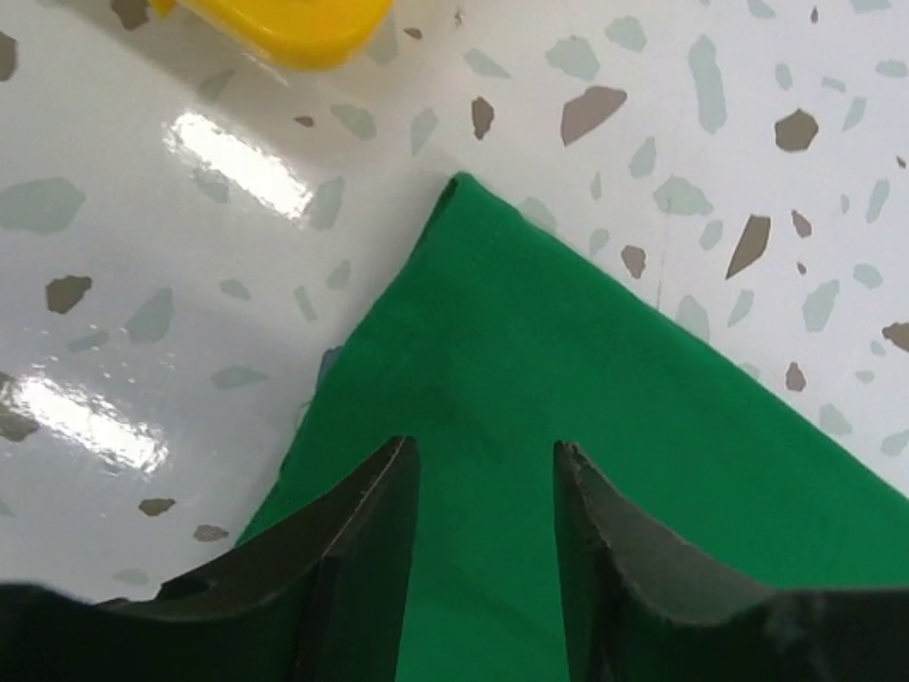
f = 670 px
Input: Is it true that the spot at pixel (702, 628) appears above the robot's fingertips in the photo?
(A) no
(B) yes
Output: (A)
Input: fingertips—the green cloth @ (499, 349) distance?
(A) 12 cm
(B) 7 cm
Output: (B)
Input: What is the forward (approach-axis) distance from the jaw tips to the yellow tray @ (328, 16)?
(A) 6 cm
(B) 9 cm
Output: (A)
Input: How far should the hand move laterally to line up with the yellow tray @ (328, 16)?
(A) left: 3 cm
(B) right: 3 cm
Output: (A)
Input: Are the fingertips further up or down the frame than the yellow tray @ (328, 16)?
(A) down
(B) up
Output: (A)
